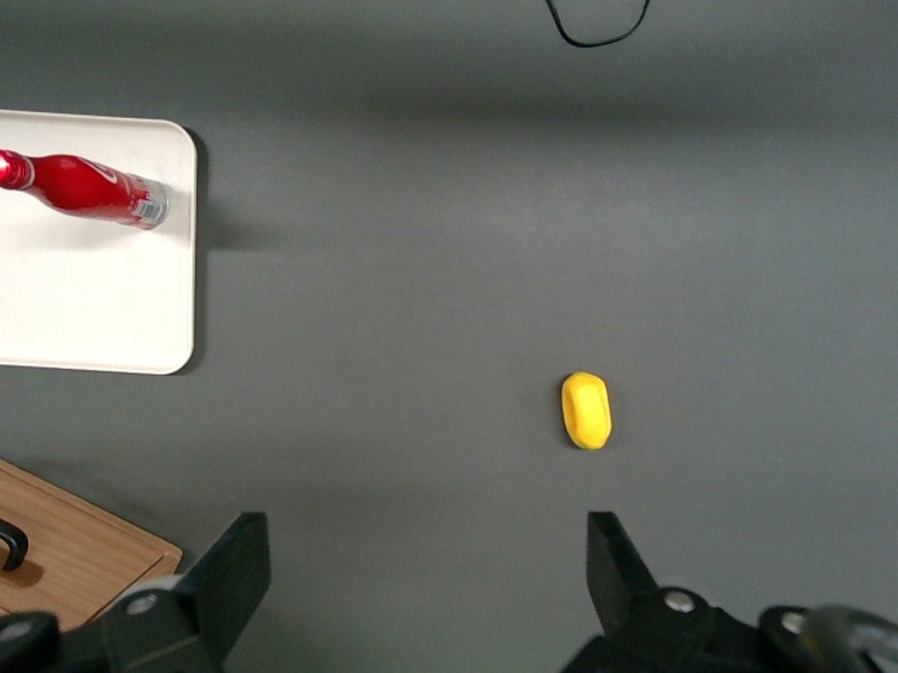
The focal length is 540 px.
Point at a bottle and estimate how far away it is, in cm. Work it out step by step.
Pixel: (82, 188)
Endpoints: (76, 214), (88, 159)
Span in the image = sqrt((88 - 76)**2 + (214 - 159)**2) = 56 px
True span ~ 4.8 cm
Depth = focal length * true span / span in the image = 540 * 4.8 / 56 = 46.3 cm
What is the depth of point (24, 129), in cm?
55.7
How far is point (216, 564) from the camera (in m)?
0.113
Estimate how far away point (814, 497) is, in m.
0.599
